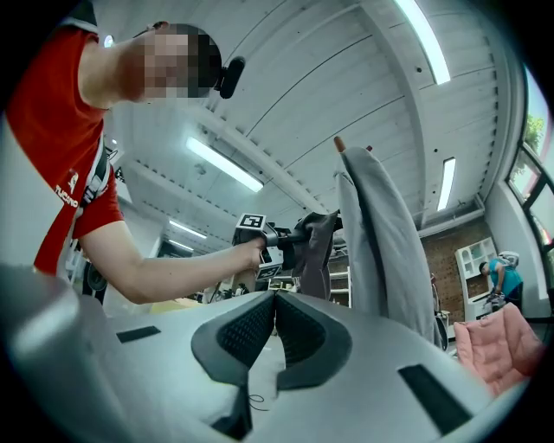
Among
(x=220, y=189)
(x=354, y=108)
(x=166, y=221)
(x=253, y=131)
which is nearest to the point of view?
(x=354, y=108)

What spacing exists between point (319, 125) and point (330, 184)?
1.00m

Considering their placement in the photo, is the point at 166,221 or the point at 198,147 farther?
the point at 166,221

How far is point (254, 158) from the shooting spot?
1733mm

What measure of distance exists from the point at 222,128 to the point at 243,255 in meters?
1.78

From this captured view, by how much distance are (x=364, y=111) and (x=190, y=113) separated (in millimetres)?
2115

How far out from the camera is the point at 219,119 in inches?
54.10

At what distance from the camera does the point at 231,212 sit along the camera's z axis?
128.69 inches

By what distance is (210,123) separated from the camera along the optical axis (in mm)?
1327

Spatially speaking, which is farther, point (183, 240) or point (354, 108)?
point (183, 240)

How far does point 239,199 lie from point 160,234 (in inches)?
178.20

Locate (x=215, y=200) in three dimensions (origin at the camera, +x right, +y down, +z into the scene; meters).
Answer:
(-1.465, -0.479, 2.918)

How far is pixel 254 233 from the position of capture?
309 mm

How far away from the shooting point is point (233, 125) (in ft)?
4.87

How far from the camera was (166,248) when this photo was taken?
16.476 ft

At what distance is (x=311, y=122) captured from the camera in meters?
1.34

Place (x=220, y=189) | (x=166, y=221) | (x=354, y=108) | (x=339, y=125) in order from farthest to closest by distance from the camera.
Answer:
(x=166, y=221)
(x=220, y=189)
(x=339, y=125)
(x=354, y=108)

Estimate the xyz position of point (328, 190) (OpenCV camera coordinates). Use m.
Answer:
(0.908, -0.532, 2.221)

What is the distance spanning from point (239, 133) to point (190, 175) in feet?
4.97

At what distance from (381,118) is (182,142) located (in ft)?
9.50

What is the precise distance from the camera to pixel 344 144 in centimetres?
147.9

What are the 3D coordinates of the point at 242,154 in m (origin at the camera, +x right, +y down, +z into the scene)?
(-0.538, -1.019, 1.856)
